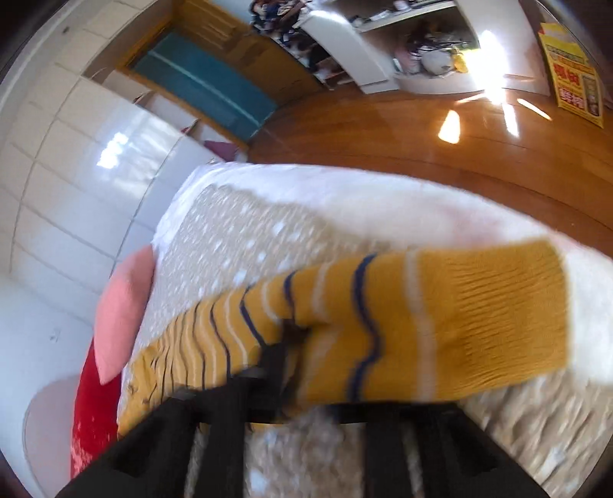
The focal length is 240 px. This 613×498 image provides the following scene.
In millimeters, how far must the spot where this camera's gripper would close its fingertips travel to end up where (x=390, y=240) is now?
71

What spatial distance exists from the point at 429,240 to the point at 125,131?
2283 mm

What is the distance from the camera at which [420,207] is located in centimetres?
12.6

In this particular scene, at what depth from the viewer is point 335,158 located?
120.6 cm

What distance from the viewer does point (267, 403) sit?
0.066 m

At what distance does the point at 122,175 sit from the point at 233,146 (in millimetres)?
1365

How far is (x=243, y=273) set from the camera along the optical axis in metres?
0.216

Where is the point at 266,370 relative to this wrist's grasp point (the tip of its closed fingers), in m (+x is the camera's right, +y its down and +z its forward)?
(-0.014, 0.003, -0.049)

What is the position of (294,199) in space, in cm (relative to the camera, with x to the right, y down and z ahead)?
(-0.7, -6.1, 21.6)

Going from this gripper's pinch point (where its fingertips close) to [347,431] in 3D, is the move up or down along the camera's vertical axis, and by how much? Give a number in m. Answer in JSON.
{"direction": "down", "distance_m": 0.046}

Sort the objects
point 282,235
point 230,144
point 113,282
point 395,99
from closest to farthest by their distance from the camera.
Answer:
1. point 282,235
2. point 113,282
3. point 395,99
4. point 230,144

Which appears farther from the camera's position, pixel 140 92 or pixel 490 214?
pixel 140 92

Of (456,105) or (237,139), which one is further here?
(237,139)

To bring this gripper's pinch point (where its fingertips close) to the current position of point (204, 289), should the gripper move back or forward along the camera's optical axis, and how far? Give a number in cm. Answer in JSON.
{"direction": "forward", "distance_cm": 13.7}

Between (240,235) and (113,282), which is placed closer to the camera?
(240,235)

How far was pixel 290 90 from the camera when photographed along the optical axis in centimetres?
215.9

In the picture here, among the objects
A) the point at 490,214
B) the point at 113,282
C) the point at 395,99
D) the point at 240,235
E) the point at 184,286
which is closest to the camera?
the point at 490,214

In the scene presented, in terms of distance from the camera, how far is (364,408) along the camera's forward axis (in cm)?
6.4

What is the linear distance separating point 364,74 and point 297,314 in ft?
4.978

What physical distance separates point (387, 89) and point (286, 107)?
5.511 feet

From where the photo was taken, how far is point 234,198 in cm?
32.4

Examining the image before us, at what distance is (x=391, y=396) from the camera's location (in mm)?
64

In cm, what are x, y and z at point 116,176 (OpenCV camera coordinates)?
(-159.4, -74.8, 145.0)

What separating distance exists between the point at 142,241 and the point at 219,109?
1.865 meters

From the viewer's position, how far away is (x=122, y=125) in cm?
129.9

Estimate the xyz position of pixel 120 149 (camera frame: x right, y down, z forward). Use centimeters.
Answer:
(-155.4, -97.5, 137.7)

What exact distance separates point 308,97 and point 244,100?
3.361 feet
